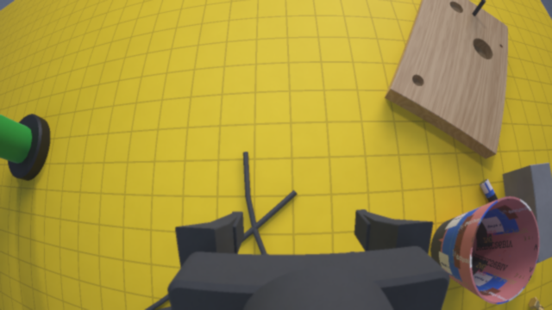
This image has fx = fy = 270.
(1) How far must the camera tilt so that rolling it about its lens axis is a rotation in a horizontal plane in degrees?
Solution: 15 deg
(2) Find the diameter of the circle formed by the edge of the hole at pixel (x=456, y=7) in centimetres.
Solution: 2.1 cm
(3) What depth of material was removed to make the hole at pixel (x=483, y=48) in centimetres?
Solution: 1.5 cm
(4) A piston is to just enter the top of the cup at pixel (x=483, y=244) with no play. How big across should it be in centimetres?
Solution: 7.5 cm
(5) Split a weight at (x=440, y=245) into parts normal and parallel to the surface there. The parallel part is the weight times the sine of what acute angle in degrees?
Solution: 81 deg
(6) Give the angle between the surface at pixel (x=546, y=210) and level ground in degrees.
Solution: 0 deg
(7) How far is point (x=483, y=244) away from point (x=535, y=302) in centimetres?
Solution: 12.8 cm
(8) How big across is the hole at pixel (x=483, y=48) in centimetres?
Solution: 3.1 cm
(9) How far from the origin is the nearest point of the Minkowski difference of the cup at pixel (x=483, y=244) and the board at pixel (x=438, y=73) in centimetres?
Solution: 6.9 cm
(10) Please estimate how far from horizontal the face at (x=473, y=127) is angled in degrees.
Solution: 0 deg
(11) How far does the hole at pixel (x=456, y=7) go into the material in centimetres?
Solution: 0.7 cm
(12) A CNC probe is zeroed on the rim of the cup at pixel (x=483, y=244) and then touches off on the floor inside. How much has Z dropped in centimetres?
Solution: 7.4 cm
